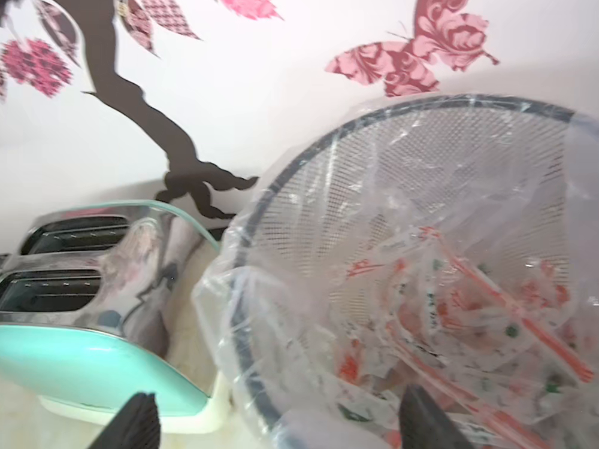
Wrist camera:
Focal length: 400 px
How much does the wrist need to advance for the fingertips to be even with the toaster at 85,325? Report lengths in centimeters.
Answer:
19.8 cm from the fingertips.
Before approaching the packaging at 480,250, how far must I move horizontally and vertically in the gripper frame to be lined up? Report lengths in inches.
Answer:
Aligning the claw with the packaging at 480,250 in the gripper's frame takes 6.3 in to the right and 3.9 in down.
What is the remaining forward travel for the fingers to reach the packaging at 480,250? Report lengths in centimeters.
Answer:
20.3 cm ahead.
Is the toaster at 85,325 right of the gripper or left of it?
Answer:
Left for the toaster at 85,325.
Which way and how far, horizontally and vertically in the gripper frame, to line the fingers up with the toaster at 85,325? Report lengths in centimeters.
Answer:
To line the gripper up with the toaster at 85,325 in its own frame, it should move 16.9 cm to the left and 17.2 cm down.
